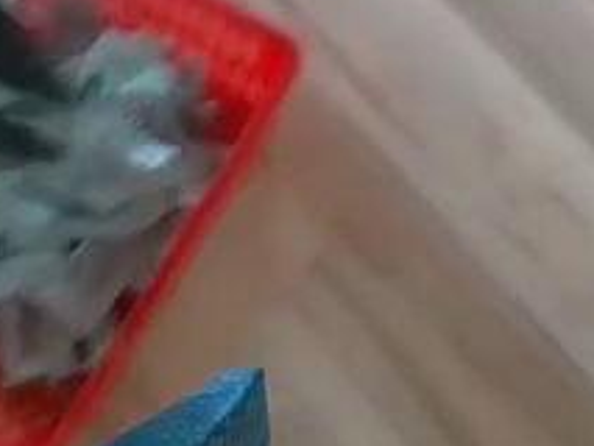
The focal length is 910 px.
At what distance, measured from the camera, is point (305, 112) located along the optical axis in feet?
1.111

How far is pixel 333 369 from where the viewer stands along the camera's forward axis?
320 millimetres

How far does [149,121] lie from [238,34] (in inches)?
1.55

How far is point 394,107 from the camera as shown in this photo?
33.6 centimetres

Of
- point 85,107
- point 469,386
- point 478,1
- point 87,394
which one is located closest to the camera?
point 87,394

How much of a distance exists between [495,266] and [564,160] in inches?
1.88

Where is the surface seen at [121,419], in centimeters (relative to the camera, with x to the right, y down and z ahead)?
(-5.9, 6.8, 32.3)

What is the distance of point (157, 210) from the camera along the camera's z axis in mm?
305

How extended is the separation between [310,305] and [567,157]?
0.355ft

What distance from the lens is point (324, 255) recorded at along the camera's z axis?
1.075 ft

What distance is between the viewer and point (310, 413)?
0.317 meters

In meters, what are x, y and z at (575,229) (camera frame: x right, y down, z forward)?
(0.102, 0.003, 0.321)

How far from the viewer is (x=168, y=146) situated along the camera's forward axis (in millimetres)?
306

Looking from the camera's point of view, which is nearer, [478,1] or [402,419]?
[402,419]

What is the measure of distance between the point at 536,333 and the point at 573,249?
1.32 inches

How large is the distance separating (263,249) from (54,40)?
10.4cm

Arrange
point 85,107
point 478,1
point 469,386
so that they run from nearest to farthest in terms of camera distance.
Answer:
point 85,107 < point 469,386 < point 478,1

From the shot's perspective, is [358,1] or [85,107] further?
[358,1]

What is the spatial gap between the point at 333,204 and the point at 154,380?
0.286ft

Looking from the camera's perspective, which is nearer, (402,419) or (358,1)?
(402,419)

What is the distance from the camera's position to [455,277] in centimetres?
32.2

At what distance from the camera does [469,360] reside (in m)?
0.315

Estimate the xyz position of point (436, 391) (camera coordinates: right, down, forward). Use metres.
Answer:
(0.049, 0.059, 0.315)
